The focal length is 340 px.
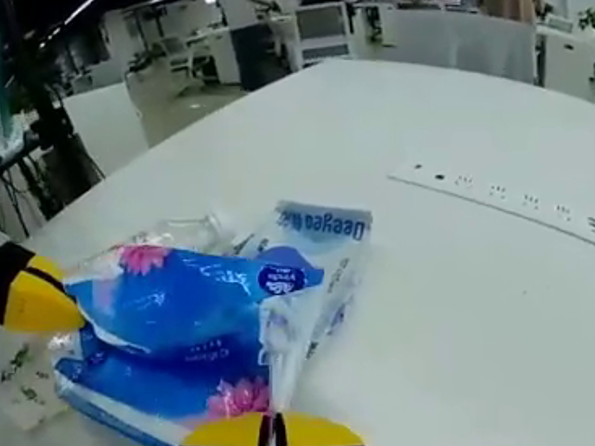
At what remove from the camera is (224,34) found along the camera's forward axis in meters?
3.67

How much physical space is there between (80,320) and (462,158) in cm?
44.4

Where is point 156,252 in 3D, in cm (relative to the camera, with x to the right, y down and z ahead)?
(-8.4, 1.6, 19.2)

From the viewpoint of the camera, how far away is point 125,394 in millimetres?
133

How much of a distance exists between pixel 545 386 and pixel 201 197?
0.42 m

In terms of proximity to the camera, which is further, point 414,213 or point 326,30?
point 326,30

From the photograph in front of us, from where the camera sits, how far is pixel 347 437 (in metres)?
0.08

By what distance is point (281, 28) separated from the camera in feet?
10.54

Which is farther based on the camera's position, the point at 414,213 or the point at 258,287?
the point at 414,213

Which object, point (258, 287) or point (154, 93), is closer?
point (258, 287)

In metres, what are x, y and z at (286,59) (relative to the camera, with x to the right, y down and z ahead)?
(-0.087, -1.791, 3.437)

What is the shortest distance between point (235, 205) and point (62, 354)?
0.897 feet

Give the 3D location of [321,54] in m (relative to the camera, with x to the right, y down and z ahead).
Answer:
(0.228, -1.414, 2.621)

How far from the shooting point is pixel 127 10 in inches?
163.36

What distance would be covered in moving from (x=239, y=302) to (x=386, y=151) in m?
0.35

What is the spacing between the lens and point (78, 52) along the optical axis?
3.96m

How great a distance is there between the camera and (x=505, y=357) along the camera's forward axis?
19.5cm

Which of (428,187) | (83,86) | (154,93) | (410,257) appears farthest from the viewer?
(154,93)

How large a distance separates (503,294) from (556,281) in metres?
0.06

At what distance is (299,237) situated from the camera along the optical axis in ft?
1.03

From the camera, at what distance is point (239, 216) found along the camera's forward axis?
0.38 m

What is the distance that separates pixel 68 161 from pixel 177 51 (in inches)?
181.88

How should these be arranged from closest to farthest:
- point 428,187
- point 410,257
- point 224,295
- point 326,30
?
point 224,295 < point 410,257 < point 428,187 < point 326,30
